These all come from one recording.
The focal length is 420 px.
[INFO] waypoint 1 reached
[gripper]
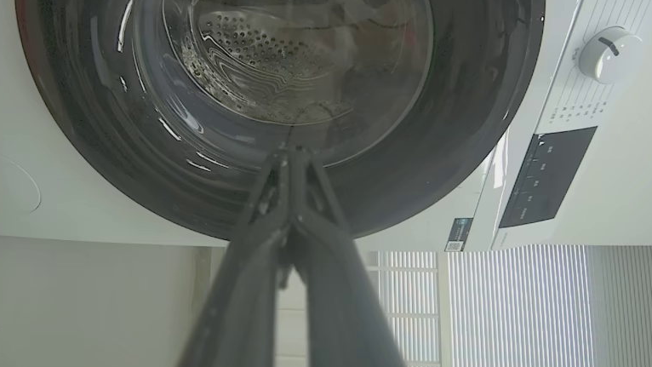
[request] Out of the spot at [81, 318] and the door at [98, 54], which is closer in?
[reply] door at [98, 54]
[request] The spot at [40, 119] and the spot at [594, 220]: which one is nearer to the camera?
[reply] spot at [40, 119]
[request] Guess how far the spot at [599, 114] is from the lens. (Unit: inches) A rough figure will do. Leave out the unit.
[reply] 20
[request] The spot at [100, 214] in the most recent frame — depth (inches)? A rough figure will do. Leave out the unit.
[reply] 23
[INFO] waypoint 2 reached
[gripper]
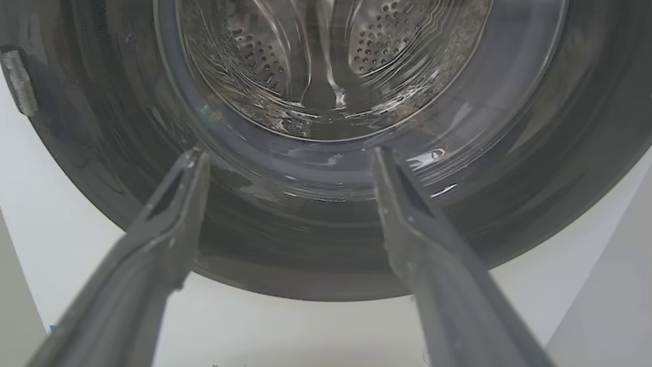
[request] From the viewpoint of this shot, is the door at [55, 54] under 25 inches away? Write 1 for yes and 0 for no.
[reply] 1
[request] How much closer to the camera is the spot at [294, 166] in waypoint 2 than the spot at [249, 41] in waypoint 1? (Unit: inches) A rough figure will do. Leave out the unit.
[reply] 3
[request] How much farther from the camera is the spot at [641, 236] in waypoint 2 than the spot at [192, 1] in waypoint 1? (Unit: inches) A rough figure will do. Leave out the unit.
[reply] 19
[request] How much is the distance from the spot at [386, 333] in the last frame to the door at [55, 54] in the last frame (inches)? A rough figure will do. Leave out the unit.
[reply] 18
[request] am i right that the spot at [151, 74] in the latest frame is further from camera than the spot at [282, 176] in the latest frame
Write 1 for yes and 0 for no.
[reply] 0
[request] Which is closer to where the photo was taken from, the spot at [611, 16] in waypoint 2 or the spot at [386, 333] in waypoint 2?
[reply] spot at [611, 16] in waypoint 2
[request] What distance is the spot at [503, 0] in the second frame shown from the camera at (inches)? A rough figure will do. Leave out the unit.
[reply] 13
